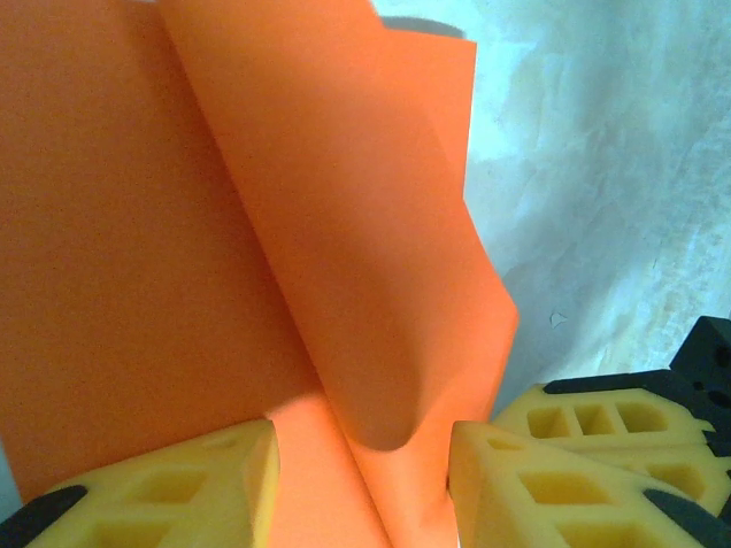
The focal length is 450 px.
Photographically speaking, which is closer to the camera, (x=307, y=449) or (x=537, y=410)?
(x=307, y=449)

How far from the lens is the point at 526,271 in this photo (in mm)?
151

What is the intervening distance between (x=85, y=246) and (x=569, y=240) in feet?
0.510

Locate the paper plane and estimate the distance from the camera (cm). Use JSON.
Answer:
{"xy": [171, 286], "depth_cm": 7.1}

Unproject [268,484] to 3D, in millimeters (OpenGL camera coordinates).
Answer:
(-19, -42, -89)

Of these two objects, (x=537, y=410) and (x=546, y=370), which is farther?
(x=546, y=370)

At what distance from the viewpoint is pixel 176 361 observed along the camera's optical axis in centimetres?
7.4

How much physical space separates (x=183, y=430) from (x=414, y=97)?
0.253 feet

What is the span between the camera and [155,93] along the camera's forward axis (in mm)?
63

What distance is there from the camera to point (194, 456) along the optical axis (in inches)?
2.89

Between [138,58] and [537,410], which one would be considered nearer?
[138,58]

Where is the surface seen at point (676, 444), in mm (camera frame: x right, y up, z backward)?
(79, -43, -114)

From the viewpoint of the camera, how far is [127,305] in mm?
67

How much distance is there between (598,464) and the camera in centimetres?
7.2

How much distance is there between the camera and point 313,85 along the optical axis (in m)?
0.074

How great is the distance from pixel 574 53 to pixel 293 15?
103mm

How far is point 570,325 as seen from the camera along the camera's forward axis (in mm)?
189

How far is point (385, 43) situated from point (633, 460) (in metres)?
0.113
